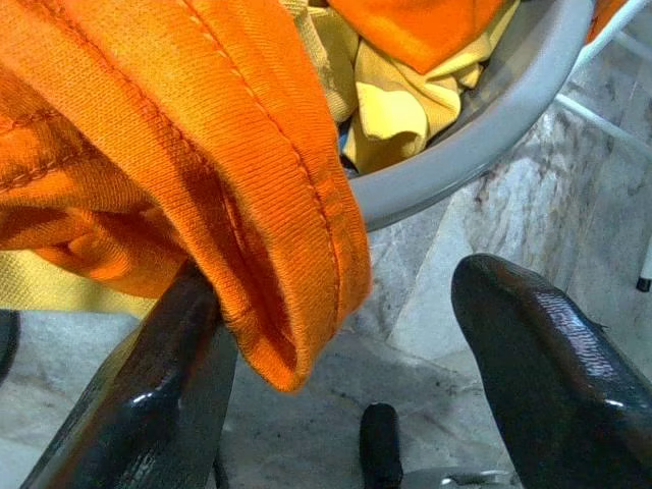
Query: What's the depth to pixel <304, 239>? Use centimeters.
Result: Close to 7.5 cm.
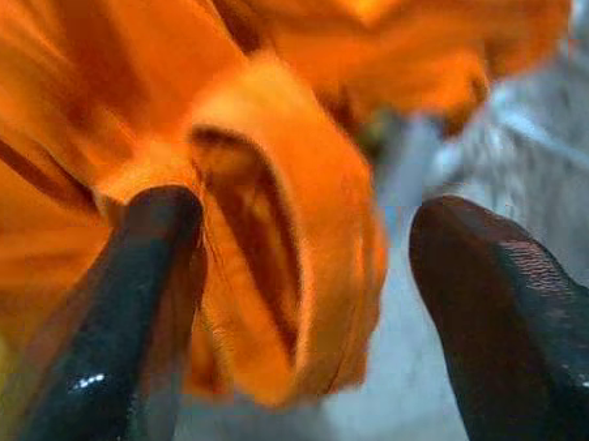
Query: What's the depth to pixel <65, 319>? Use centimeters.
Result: Close to 6.3 cm.
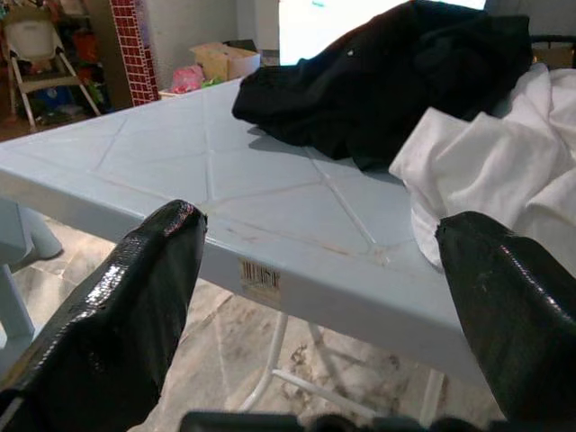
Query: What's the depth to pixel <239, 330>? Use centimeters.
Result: Close to 115.4 cm.
